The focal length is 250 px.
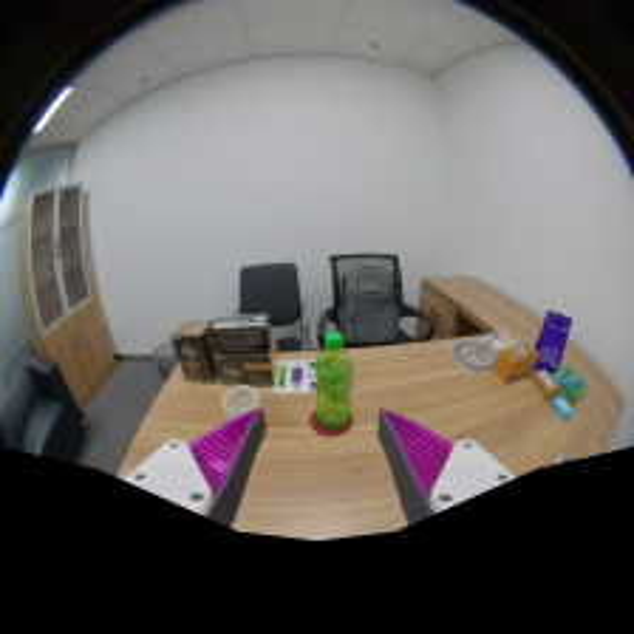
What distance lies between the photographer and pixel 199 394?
1.824ft

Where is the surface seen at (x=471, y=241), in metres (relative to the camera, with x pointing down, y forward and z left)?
(-0.536, 1.491, -1.111)

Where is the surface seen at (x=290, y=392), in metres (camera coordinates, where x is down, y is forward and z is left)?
(0.184, 0.576, 0.069)

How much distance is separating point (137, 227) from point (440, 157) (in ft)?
8.061

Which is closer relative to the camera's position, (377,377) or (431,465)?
(431,465)

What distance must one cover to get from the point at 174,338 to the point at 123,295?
175.6 cm

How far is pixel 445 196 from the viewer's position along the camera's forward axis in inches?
63.40

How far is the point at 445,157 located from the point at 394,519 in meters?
2.190

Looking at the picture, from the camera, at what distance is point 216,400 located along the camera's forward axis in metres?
0.542

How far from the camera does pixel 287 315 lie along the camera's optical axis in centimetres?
146.6

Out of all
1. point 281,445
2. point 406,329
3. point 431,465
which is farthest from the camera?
point 406,329

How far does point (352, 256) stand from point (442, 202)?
3.230 ft

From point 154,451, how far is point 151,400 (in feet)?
4.834

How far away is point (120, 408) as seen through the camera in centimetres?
131.3

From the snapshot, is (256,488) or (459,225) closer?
(256,488)

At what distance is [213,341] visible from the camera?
0.542 meters

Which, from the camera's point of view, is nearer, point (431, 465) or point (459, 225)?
point (431, 465)

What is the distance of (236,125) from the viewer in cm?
127.0

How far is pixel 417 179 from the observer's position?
5.073ft

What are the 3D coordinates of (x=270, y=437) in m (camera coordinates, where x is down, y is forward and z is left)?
(0.244, 0.448, 0.097)

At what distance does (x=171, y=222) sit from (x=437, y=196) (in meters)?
2.034

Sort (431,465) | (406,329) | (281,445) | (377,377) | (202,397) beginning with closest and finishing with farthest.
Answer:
(431,465)
(281,445)
(202,397)
(377,377)
(406,329)

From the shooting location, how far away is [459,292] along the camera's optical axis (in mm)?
1213
